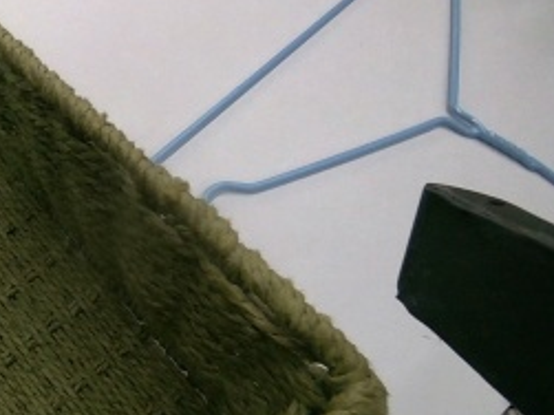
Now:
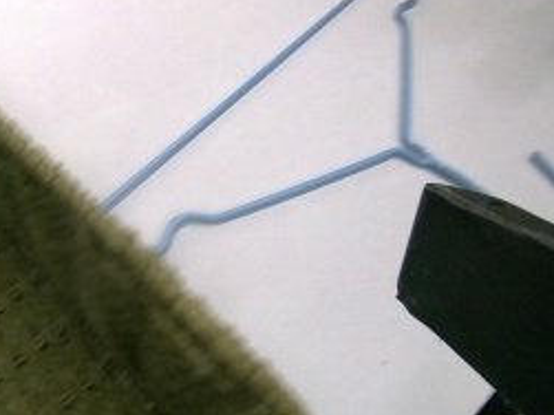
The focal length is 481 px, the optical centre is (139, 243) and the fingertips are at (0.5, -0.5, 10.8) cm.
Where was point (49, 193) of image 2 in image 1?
[95, 144]
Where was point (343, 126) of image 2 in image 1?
[386, 94]
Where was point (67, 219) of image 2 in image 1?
[110, 174]
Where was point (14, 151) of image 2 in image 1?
[60, 99]
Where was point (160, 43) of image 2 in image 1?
[193, 8]
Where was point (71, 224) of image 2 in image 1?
[115, 178]
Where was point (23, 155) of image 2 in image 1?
[70, 103]
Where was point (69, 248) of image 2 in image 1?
[109, 206]
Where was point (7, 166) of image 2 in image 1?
[49, 120]
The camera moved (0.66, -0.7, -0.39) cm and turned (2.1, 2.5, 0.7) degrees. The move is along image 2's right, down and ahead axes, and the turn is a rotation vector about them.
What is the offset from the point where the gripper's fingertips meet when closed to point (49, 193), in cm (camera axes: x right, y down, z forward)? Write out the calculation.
Same point in image 1: (95, 144)
Lens distortion: small
Corrected for the turn = (95, 144) rotated by (-2.1, -2.5, -0.7) degrees = (73, 162)
Parallax in y = 162 - 193 = -31 px
Pixels from centre = 162 - 243 = -81 px
Depth = (focal length * move down - pixels from centre * move ahead) / parallax = (481 * (-0.7) - (-81) * (-0.39)) / (-31) = (-336.7 - 31.59) / (-31) = -368.29 / (-31) = 11.9 cm
Right of the camera = (x - centre x) * depth / focal length = (49 - 139) * 11.9 / 481 = -2.2 cm
Down from the camera = (y - centre y) * depth / focal length = (193 - 243) * 11.9 / 481 = -1.2 cm
From the fingertips = (right, down, depth) - fingertips = (-2.2, -1.2, 11.9) - (0.5, -0.5, 10.8) = (-2.7, -0.7, 1.1) cm
Would the fingertips close on that exact spot? maybe
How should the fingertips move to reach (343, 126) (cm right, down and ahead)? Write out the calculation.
Same point in image 1: (386, 94)
Lens distortion: small
Corrected for the turn = (386, 94) rotated by (-2.1, -2.5, -0.7) degrees = (356, 113)
Parallax in x = 356 - 343 = 13 px
Pixels from centre = 356 - 139 = 217 px
Depth = (focal length * move right - pixels from centre * move ahead) / parallax = (481 * 0.66 - 217 * (-0.39)) / 13 = (317.46 - (-84.63)) / 13 = 402.09 / 13 = 30.9 cm
Right of the camera = (x - centre x) * depth / focal length = (343 - 139) * 30.9 / 481 = 13.1 cm
Down from the camera = (y - centre y) * depth / focal length = (126 - 243) * 30.9 / 481 = -7.5 cm
From the fingertips = (right, down, depth) - fingertips = (13.1, -7.5, 30.9) - (0.5, -0.5, 10.8) = (12.6, -7.0, 20.1) cm
Would the fingertips close on that exact spot? no
